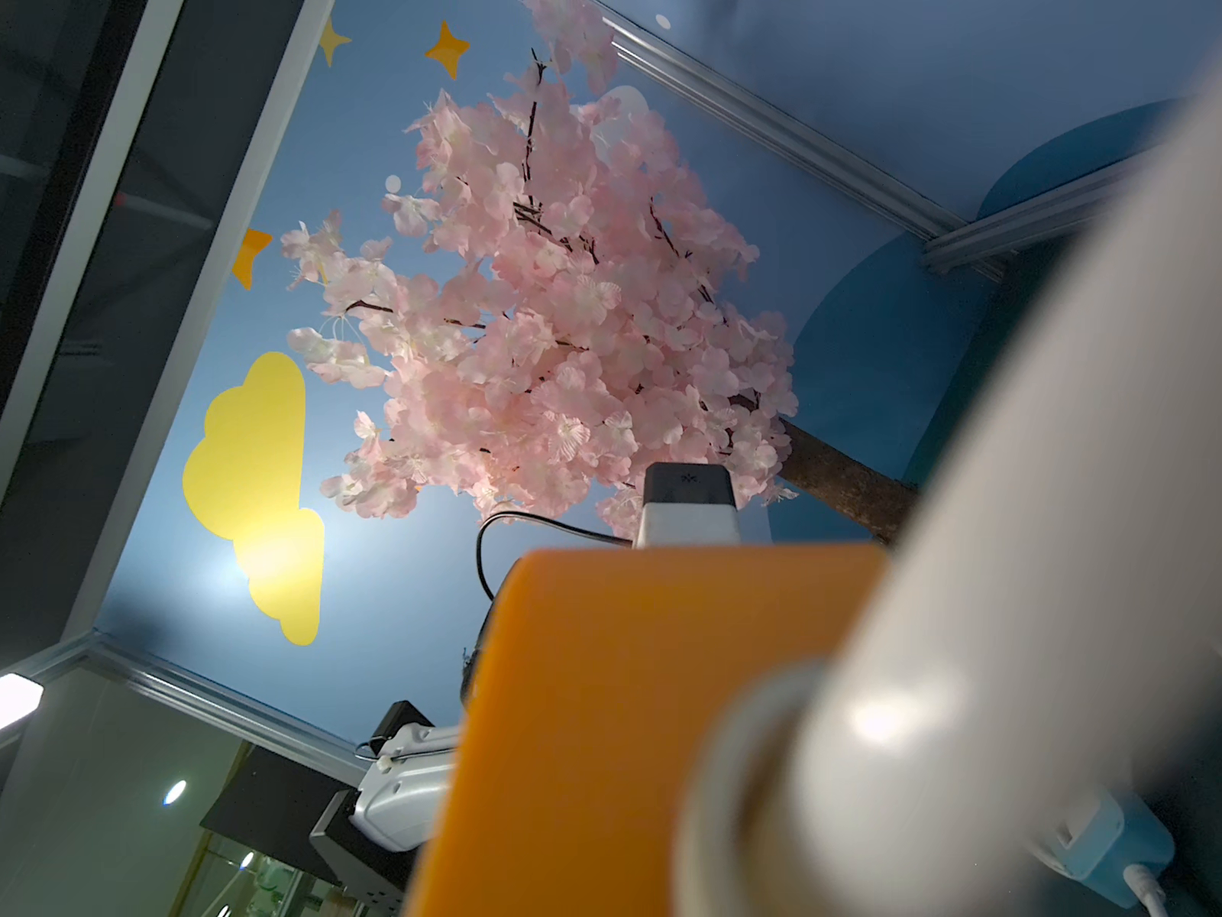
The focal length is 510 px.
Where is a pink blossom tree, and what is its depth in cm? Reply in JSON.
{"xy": [579, 364], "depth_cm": 42.0}
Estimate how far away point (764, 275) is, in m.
0.73
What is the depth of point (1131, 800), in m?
0.29
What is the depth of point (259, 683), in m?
0.75
